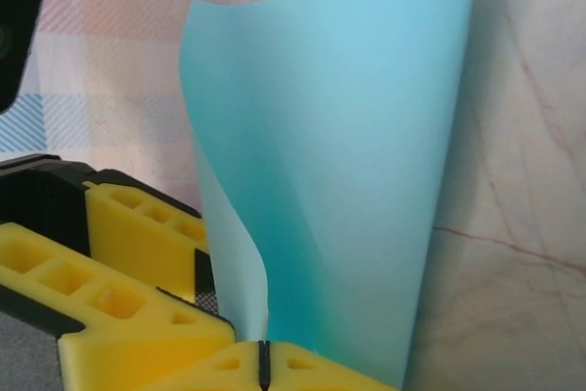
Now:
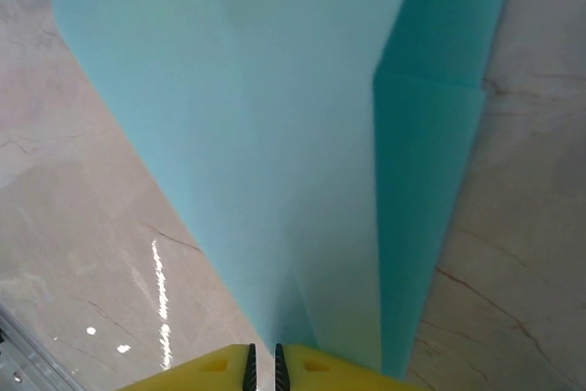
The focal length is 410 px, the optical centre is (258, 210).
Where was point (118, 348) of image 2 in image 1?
out of view
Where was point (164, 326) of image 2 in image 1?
out of view
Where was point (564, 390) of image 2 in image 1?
out of view
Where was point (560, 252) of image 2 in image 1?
out of view
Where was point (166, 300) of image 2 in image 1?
out of view
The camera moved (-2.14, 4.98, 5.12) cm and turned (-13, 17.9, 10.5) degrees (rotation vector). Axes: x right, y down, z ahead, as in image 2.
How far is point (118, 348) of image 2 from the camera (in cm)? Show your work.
In image 1: out of view, so can't triangulate
Estimated depth ≈ 17.4 cm
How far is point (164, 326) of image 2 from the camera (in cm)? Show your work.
In image 1: out of view, so can't triangulate
Estimated depth ≈ 13.8 cm
